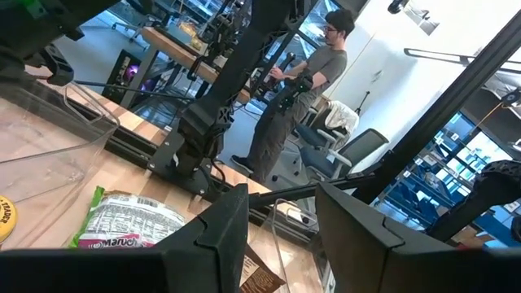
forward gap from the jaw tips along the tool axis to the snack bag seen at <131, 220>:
19.5 cm
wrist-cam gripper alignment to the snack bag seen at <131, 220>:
Left: 18.3 cm and down: 15.1 cm
